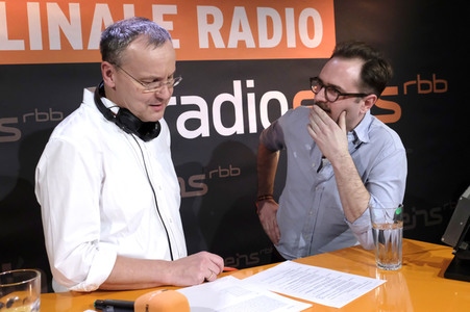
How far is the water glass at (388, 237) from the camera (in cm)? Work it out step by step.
Edges: (386, 208), (389, 270)
Actual size ~ 16.1 cm
Apparent size = sqrt((389 - 386)**2 + (270 - 208)**2) = 62 px
Focal length ~ 380 px
Distance = focal length * actual size / apparent size = 380 * 16.1 / 62 = 98.7 cm
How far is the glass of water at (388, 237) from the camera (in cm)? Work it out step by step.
Edges: (386, 207), (388, 270)
Actual size ~ 16.1 cm
Apparent size = sqrt((388 - 386)**2 + (270 - 207)**2) = 63 px
Distance = focal length * actual size / apparent size = 380 * 16.1 / 63 = 97.1 cm
